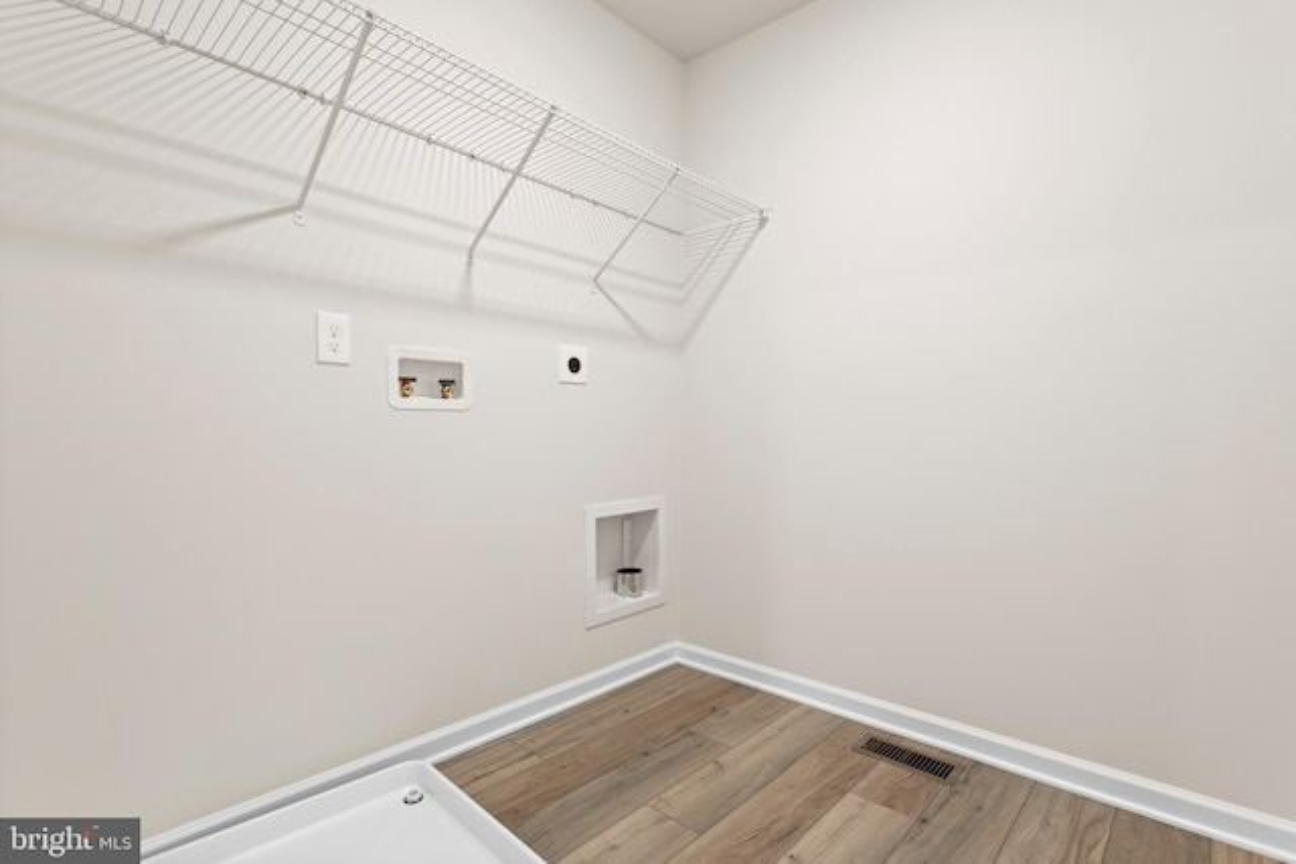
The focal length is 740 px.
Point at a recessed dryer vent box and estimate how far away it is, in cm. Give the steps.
Pixel: (624, 553)
Edge pixels: (612, 620), (636, 498)
Size in the image = sqrt((636 - 612)^2 + (620 - 498)^2) = 124 px
Physical size ≈ 38.3 cm
Distance from the camera = focal length * physical size / size in the image = 740 * 38.3 / 124 = 228.6 cm
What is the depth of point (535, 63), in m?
1.91
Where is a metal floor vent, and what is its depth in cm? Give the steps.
Pixel: (906, 757)
Edge pixels: (855, 745), (950, 771)
Size in the image = sqrt((950 - 855)^2 + (771 - 745)^2) = 98 px
Physical size ≈ 23.6 cm
Distance from the camera = focal length * physical size / size in the image = 740 * 23.6 / 98 = 178.2 cm
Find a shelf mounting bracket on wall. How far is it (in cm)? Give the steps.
Pixel: (333, 116)
Edge pixels: (294, 223), (371, 13)
Size in the image = sqrt((371 - 294)^2 + (223 - 13)^2) = 224 px
Physical size ≈ 39.9 cm
Distance from the camera = focal length * physical size / size in the image = 740 * 39.9 / 224 = 131.8 cm
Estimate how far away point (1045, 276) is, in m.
1.67
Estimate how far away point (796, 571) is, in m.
2.10
